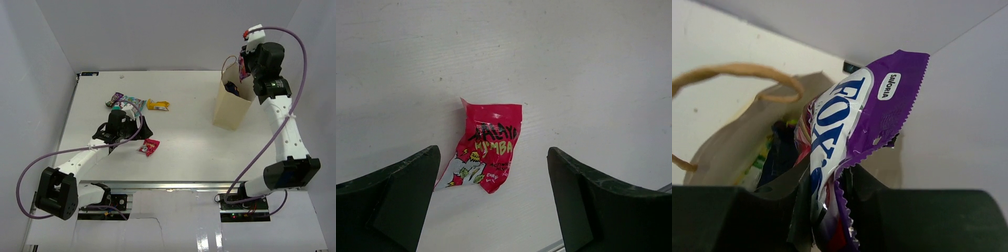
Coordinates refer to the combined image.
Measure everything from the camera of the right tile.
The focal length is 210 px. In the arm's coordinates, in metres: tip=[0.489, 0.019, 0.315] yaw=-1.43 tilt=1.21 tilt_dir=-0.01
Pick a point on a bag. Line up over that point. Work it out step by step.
Bag: pixel (730, 142)
Going straight down, the gripper lands at: (831, 152)
Offset right in the image ≈ -0.074 m
Offset up in the image ≈ 0.014 m
Image right, in the arm's axes = (cos(yaw), sin(yaw)) = (cos(-1.43), sin(-1.43)) = (0.140, -0.990)
Image up, in the arm's axes = (-sin(yaw), cos(yaw)) = (0.990, 0.140)
Move = offset right × image right + offset up × image up = -0.074 × (0.140, -0.990) + 0.014 × (0.990, 0.140) = (0.003, 0.075) m
Goal = tip + move = (0.489, 0.019) + (0.003, 0.075) = (0.492, 0.094) m
Length of the move = √(0.003² + 0.075²) = 0.075 m
Lined up already (within 0.02 m)? 0.075 ≥ 0.02, so no
